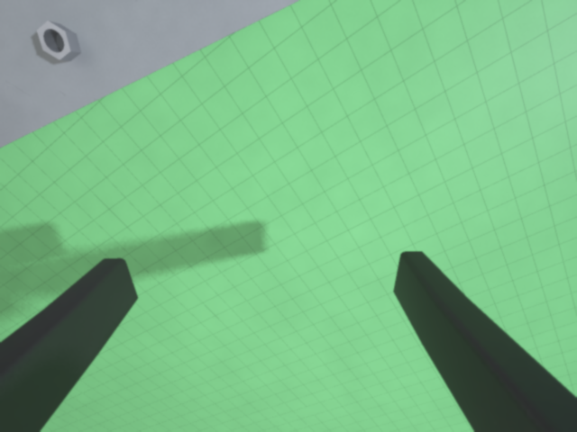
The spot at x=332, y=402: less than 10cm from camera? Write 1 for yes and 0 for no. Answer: 0
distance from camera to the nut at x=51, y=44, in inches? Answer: 4.8in
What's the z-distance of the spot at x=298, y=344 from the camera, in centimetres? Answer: 20.9cm
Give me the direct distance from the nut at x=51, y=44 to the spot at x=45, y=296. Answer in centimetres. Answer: 17.5cm
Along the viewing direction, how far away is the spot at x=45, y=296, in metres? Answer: 0.198m
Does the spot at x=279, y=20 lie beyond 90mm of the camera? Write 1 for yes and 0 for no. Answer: 1
